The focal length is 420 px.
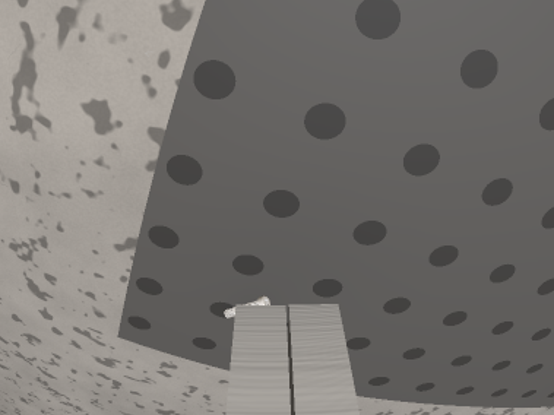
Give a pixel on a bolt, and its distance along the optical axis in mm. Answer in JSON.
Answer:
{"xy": [259, 301], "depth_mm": 129}

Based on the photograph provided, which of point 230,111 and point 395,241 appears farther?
point 395,241

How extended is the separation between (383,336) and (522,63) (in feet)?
0.35

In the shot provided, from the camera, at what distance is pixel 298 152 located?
9.6 cm

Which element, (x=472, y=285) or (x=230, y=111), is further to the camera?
(x=472, y=285)

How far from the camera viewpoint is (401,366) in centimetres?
16.1

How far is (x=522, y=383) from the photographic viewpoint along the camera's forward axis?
7.12 inches

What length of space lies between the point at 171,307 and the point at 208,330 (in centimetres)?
1.7

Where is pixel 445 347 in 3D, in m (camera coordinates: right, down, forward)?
(0.066, 0.057, 0.151)

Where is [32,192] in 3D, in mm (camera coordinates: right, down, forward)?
(-73, -3, 110)

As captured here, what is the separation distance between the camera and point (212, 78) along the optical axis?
85 mm

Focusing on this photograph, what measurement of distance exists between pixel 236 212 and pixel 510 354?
141mm

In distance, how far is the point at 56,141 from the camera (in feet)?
0.32

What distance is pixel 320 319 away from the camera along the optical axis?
0.325ft

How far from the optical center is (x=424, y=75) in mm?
82

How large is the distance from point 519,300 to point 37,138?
0.540ft

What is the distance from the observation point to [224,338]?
151mm
